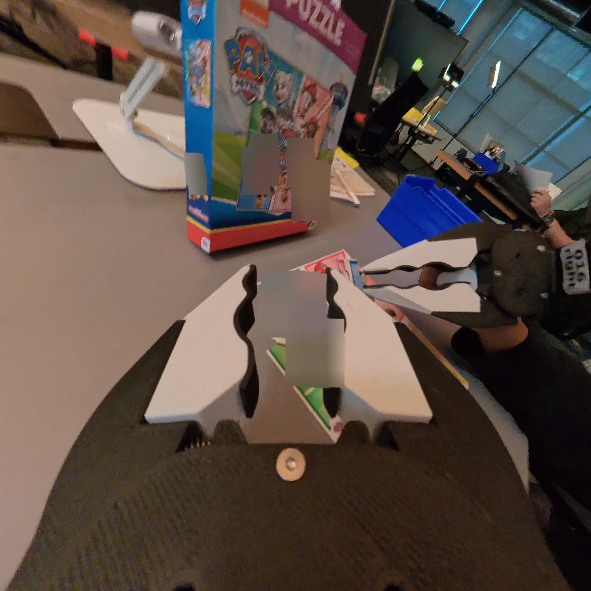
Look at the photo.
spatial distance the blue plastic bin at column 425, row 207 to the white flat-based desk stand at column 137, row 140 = 0.473 m
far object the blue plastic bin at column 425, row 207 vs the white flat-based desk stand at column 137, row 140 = the blue plastic bin
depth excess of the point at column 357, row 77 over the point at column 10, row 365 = 0.214 m
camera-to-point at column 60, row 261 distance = 0.189 m
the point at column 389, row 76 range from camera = 2.910 m
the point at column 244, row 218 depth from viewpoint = 0.255 m
